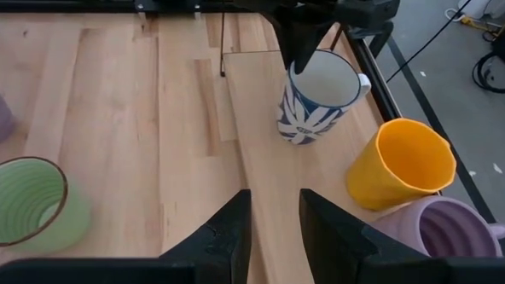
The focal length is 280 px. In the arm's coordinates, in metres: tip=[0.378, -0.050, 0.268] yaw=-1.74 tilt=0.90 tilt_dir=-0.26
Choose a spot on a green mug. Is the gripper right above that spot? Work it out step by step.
Green mug: at (35, 208)
Spot straight below the gripper: (234, 280)
Gap right in the picture ~ -0.243 m
Gap up in the picture ~ 0.069 m
Picture right, in the arm's axes = (cos(yaw), sin(yaw)) = (cos(-1.74), sin(-1.74)) = (-0.168, -0.986)
Picture up, in the arm's axes = (-sin(yaw), cos(yaw)) = (0.986, -0.168)
Move = gap right * picture right + gap up * picture up = -0.243 * (-0.168, -0.986) + 0.069 * (0.986, -0.168) = (0.109, 0.228) m
Target = tip + move = (0.378, -0.050) + (0.109, 0.228) = (0.487, 0.178) m
Distance to move = sqrt(0.109**2 + 0.228**2) = 0.253 m
Lined up (within 0.02 m)? 0.253 >= 0.02, so no
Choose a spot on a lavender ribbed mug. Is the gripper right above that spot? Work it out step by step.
Lavender ribbed mug: at (437, 225)
Spot straight below the gripper: (234, 280)
Gap right in the picture ~ 0.207 m
Gap up in the picture ~ 0.046 m
Picture right, in the arm's axes = (cos(yaw), sin(yaw)) = (cos(-1.74), sin(-1.74)) = (-0.168, -0.986)
Picture up, in the arm's axes = (-sin(yaw), cos(yaw)) = (0.986, -0.168)
Move = gap right * picture right + gap up * picture up = 0.207 * (-0.168, -0.986) + 0.046 * (0.986, -0.168) = (0.011, -0.212) m
Target = tip + move = (0.378, -0.050) + (0.011, -0.212) = (0.389, -0.262) m
Distance to move = sqrt(0.011**2 + (-0.212)**2) = 0.212 m
Lined up (within 0.02 m)? 0.212 >= 0.02, so no
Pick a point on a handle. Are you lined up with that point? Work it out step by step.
Handle: at (365, 81)
Spot straight below the gripper: (234, 280)
Gap right in the picture ~ 0.136 m
Gap up in the picture ~ 0.201 m
Picture right, in the arm's axes = (cos(yaw), sin(yaw)) = (cos(-1.74), sin(-1.74)) = (-0.168, -0.986)
Picture up, in the arm's axes = (-sin(yaw), cos(yaw)) = (0.986, -0.168)
Move = gap right * picture right + gap up * picture up = 0.136 * (-0.168, -0.986) + 0.201 * (0.986, -0.168) = (0.175, -0.168) m
Target = tip + move = (0.378, -0.050) + (0.175, -0.168) = (0.553, -0.218) m
Distance to move = sqrt(0.175**2 + (-0.168)**2) = 0.243 m
Lined up (within 0.02 m)? 0.243 >= 0.02, so no
